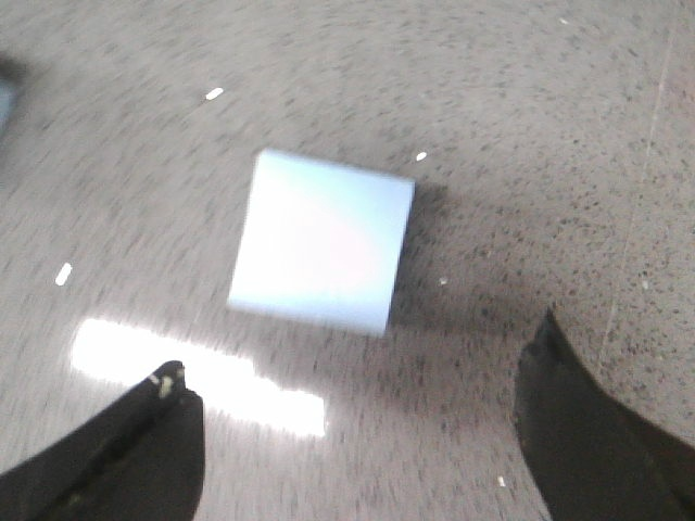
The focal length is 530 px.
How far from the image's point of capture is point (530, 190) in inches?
10.17

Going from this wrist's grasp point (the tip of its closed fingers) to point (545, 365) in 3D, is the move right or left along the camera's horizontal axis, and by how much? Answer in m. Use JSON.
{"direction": "right", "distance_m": 0.035}

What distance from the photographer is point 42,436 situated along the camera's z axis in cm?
24.7

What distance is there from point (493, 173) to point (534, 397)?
17.2 cm

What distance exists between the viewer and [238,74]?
10.30 inches

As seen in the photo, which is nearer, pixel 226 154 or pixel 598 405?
pixel 598 405

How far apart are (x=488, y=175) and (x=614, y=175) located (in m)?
0.06

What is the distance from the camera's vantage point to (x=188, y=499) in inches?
4.26

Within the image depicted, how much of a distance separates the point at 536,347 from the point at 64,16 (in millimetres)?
277

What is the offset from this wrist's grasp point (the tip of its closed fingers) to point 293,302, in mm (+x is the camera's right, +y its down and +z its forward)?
(-21, -12, 77)

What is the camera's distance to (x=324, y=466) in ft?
0.81

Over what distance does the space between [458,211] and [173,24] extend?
0.545ft

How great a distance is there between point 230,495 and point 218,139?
6.53 inches

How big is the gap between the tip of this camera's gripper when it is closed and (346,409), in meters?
0.14

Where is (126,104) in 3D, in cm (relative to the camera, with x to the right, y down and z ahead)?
(-10.5, -6.9, 26.0)

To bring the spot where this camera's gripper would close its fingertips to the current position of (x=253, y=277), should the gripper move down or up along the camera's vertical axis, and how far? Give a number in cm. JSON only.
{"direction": "up", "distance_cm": 2.1}

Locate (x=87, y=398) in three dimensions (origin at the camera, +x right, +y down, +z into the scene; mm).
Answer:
(-118, 70, 248)

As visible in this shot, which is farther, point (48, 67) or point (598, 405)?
point (48, 67)

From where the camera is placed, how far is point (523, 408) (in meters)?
0.11

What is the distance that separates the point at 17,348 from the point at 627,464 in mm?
260

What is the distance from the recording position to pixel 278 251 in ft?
0.64

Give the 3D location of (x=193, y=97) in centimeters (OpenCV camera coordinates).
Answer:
(-7.3, -7.3, 26.1)

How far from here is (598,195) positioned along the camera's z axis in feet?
0.85

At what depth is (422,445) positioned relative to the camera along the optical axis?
0.812 ft
